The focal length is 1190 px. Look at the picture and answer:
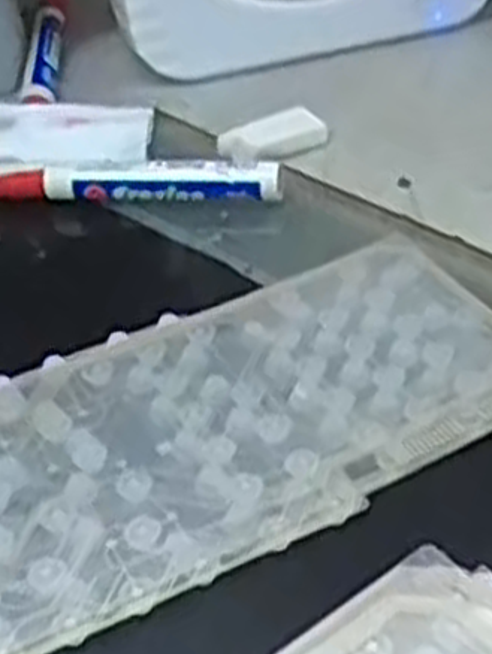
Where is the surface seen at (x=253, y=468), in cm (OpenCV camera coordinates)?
(0.2, 4.3, 36.5)

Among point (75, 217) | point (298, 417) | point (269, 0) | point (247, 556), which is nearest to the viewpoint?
point (247, 556)

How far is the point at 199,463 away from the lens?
0.369 m

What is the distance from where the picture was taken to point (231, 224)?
0.503m

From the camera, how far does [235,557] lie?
338mm

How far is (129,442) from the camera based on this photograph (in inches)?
14.95

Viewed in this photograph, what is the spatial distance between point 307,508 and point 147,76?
30.9 cm

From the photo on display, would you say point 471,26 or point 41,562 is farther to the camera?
point 471,26

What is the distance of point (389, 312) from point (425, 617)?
5.36 inches

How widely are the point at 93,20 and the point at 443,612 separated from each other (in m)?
0.445

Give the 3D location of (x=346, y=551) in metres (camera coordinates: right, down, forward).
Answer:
(0.029, 0.064, 0.340)

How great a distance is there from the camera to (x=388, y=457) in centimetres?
36.5

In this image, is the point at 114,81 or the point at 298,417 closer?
the point at 298,417

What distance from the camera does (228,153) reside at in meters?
0.527

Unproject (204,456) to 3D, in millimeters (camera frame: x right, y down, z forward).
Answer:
(-13, 40, 372)

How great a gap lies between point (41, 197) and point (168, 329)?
0.117m

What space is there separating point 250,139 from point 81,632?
10.36 inches

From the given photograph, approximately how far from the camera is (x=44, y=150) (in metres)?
0.521

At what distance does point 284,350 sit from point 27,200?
0.531 feet

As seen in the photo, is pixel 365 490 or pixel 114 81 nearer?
pixel 365 490

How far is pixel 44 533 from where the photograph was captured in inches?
13.92

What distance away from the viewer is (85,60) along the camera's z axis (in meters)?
0.631

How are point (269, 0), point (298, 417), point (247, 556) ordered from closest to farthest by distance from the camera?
point (247, 556) < point (298, 417) < point (269, 0)
